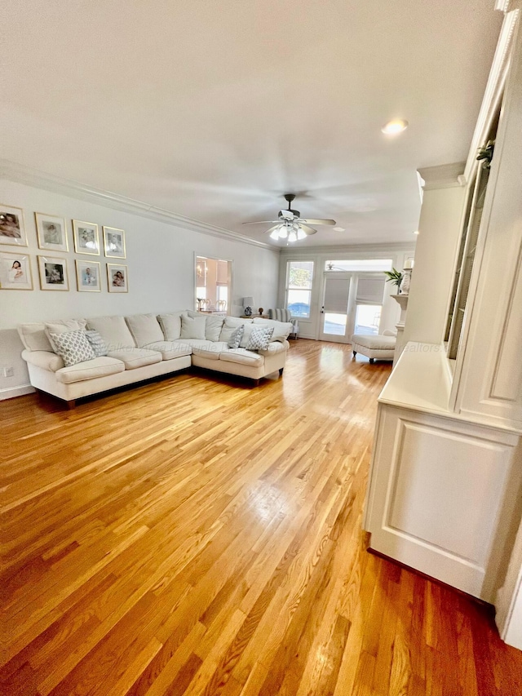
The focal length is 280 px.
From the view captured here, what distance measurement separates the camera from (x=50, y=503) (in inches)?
72.9

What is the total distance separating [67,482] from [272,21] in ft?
9.72

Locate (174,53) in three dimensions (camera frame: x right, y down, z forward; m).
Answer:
(-0.47, -1.58, 1.52)

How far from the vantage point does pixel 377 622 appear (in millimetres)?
1248

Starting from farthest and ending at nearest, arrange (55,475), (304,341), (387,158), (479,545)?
(304,341), (387,158), (55,475), (479,545)

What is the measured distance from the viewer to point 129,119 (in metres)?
2.13

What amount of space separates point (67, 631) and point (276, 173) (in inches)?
144

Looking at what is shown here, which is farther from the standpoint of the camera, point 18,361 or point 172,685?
point 18,361

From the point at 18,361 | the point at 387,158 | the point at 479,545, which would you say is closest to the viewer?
the point at 479,545

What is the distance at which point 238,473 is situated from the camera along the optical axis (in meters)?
2.21

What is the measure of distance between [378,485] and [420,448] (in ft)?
1.03

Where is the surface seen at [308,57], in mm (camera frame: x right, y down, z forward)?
(252, -1534, 1498)

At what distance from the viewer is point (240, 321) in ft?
17.2

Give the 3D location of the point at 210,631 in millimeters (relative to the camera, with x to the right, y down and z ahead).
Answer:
(-210, 1189, 1188)

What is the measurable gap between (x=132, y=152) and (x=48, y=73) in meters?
1.02

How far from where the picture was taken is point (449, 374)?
1.80 meters

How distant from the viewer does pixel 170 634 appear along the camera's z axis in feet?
3.85

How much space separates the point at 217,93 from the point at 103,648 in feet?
9.53

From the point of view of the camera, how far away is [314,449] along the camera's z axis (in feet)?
8.55

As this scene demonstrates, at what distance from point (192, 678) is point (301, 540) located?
0.79 m

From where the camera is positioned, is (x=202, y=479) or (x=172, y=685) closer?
(x=172, y=685)

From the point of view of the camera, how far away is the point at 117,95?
73.6 inches

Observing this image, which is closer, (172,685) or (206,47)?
(172,685)
